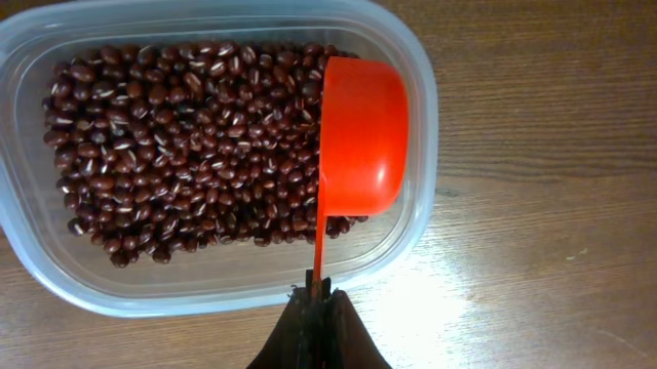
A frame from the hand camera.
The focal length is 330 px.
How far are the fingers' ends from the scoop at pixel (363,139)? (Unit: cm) 5 cm
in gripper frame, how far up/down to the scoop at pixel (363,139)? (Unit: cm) up 4 cm
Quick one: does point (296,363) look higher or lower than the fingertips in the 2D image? lower
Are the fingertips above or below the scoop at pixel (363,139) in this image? below
